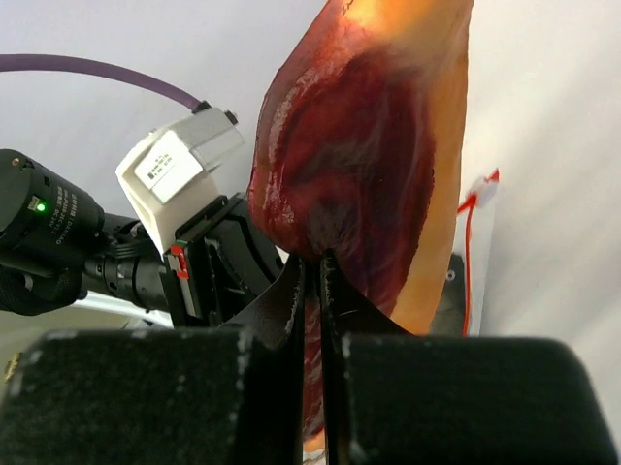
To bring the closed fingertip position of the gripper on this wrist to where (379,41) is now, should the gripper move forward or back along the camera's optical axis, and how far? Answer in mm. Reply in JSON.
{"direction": "back", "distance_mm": 33}

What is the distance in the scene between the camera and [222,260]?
0.22 m

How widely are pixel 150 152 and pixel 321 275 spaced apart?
121mm

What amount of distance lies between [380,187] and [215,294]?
131 millimetres

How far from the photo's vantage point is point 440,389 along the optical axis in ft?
0.10

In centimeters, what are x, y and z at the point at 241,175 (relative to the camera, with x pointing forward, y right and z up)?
(78.5, -15.3, 12.2)

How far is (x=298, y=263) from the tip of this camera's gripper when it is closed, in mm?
20

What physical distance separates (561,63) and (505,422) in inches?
21.55

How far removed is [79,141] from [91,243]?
0.50 m

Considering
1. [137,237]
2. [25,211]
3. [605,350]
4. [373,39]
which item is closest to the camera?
[373,39]

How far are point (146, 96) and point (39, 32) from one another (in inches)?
6.34

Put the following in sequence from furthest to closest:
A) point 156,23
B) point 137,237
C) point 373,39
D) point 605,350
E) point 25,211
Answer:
point 156,23 → point 605,350 → point 137,237 → point 25,211 → point 373,39

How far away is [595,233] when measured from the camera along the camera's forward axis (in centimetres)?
36.4

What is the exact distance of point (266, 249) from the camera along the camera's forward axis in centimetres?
24.3

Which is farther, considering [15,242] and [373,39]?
[15,242]

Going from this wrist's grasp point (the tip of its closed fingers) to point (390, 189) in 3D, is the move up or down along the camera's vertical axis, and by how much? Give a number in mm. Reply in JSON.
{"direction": "up", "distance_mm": 34}

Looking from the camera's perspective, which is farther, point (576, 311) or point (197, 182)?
point (576, 311)

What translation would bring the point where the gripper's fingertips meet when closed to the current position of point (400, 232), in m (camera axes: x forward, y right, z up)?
(0.003, 0.035, 0.018)

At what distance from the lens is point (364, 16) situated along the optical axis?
0.370 ft

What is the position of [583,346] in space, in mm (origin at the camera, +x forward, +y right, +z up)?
(339, 243, -101)

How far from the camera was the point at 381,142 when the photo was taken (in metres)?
0.13

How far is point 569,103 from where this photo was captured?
16.67 inches

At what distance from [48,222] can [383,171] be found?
0.628 feet

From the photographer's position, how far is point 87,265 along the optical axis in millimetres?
246

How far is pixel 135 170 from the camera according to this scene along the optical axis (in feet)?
0.64

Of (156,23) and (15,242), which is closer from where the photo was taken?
(15,242)

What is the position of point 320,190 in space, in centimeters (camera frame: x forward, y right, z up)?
(12.8, 0.2, 1.5)
